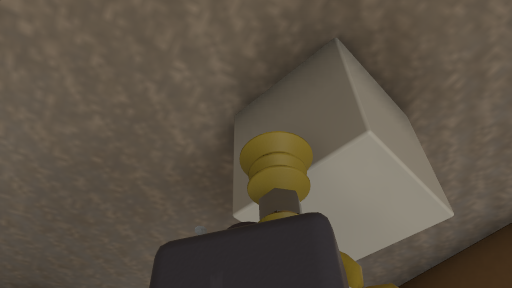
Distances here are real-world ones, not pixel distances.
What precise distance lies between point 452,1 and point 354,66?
68 mm

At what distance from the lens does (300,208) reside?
0.389 feet

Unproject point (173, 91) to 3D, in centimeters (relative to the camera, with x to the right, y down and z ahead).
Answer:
(-5.6, -3.6, 27.0)

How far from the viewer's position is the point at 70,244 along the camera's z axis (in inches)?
15.36

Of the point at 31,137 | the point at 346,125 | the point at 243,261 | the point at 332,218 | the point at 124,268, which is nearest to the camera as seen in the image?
the point at 243,261

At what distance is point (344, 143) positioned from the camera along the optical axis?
0.611 ft

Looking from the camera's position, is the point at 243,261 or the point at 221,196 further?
the point at 221,196

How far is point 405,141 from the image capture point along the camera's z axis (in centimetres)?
23.0

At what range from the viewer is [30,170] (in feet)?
1.04

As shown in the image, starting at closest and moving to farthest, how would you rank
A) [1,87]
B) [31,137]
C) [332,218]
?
[332,218] → [1,87] → [31,137]

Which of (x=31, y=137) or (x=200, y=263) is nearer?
(x=200, y=263)

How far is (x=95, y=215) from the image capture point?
1.181 ft

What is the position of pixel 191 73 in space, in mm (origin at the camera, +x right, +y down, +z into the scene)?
(-42, -46, 261)

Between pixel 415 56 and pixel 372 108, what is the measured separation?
73 millimetres

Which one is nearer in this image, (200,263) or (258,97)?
(200,263)

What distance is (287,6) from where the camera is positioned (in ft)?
0.76

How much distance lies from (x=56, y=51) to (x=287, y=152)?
190 mm

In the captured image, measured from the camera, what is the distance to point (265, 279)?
59 millimetres

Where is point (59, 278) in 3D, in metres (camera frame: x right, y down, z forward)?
(-0.215, 0.147, 0.434)

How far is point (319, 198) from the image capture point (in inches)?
8.28

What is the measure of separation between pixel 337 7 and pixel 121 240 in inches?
11.58

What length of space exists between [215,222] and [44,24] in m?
0.22

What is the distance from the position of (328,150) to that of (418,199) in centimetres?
6.2
